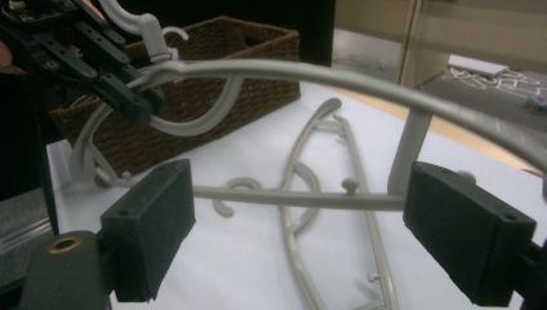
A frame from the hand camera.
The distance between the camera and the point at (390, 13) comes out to 62.4 inches.
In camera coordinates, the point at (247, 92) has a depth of 18.1 inches.
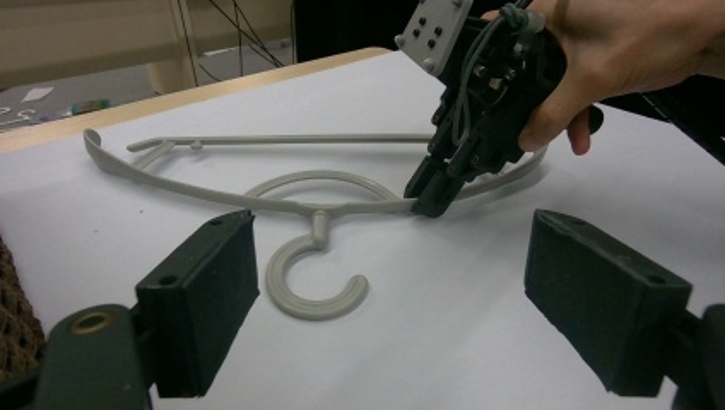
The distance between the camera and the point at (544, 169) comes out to 14.1 inches.
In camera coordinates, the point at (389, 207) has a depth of 11.3 inches.
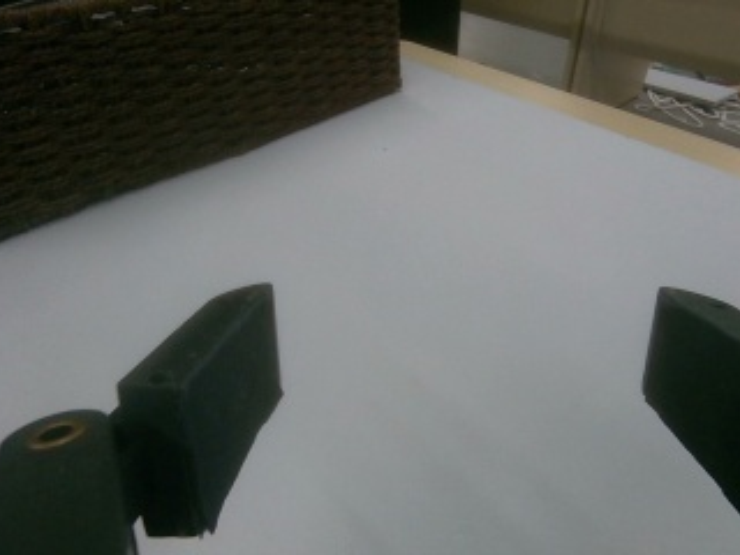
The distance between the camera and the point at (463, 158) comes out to 15.3 inches.
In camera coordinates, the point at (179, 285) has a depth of 11.7 inches.
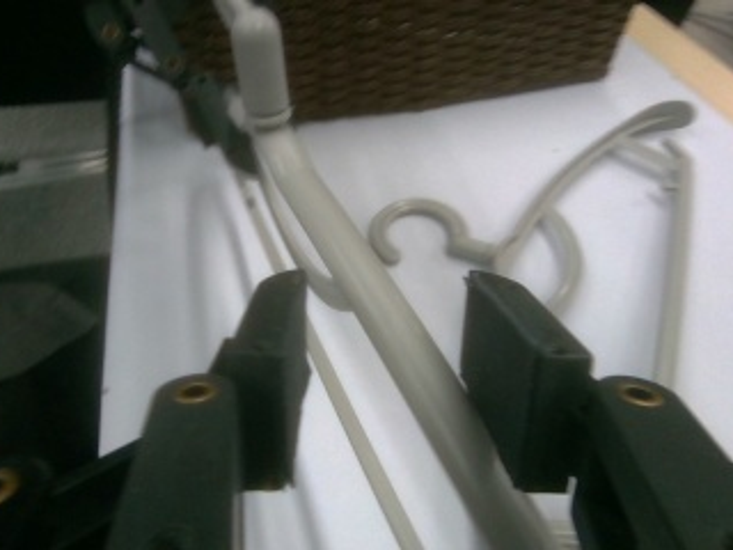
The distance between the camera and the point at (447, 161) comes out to 15.2 inches.
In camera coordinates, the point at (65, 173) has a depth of 51.5 inches.
